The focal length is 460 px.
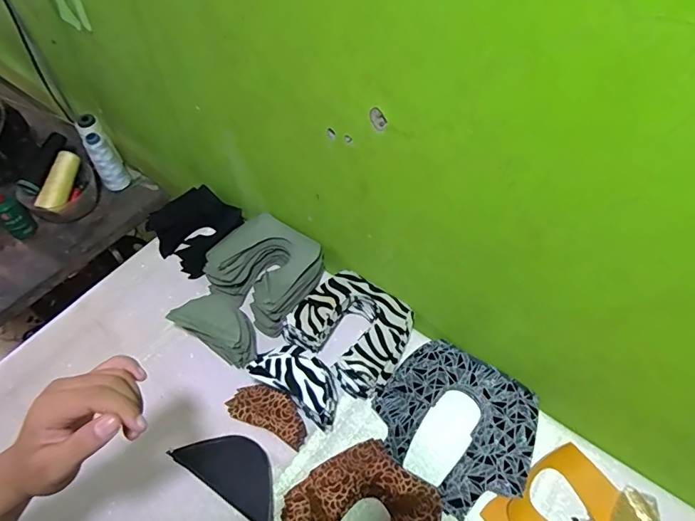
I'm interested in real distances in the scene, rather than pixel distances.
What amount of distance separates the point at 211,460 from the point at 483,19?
1.819 feet

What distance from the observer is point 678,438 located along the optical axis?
0.509 metres

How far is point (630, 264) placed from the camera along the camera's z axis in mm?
372

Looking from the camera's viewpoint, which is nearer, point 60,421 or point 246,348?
point 60,421

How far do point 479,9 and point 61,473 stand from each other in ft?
1.373

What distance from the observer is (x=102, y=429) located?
0.986 feet

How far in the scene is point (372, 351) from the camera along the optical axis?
0.617m

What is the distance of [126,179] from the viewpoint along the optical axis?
86.9cm

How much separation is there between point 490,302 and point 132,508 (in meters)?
0.499

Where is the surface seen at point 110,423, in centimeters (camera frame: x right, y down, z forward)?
(-15.6, 10.7, 30.3)

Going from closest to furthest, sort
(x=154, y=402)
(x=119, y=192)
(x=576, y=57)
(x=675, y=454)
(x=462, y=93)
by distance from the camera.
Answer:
(x=576, y=57) → (x=462, y=93) → (x=675, y=454) → (x=154, y=402) → (x=119, y=192)

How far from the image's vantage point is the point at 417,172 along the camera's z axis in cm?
48.0

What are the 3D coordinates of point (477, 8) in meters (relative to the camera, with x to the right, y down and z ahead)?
(0.089, -0.172, 0.315)

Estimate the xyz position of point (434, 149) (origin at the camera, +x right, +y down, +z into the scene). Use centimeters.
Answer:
(8.3, -10.6, 43.8)

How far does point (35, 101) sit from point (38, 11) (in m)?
0.370

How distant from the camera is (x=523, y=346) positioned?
22.07 inches

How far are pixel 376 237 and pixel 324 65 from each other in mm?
226

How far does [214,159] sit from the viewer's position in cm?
76.3

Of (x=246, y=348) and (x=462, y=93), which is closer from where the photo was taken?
(x=462, y=93)

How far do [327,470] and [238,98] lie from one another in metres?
0.482

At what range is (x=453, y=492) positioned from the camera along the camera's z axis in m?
0.532

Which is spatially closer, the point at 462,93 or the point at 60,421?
the point at 60,421

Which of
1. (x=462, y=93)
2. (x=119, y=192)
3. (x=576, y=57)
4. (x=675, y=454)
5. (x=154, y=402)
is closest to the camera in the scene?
(x=576, y=57)
